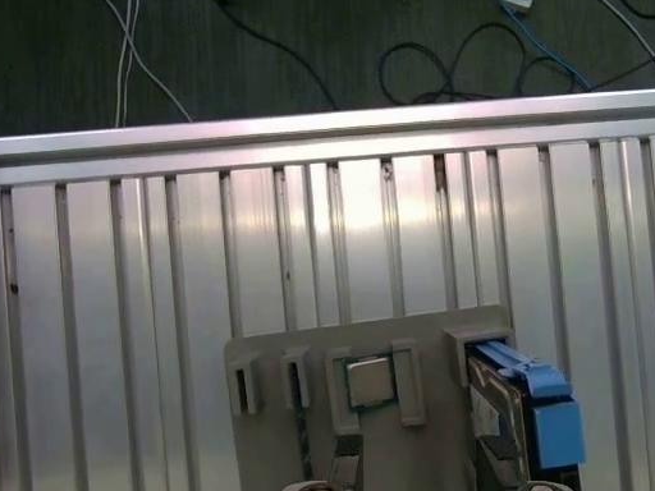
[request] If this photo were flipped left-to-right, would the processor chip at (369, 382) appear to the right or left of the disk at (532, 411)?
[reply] right
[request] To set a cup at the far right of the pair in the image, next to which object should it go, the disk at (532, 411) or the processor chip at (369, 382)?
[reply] the disk
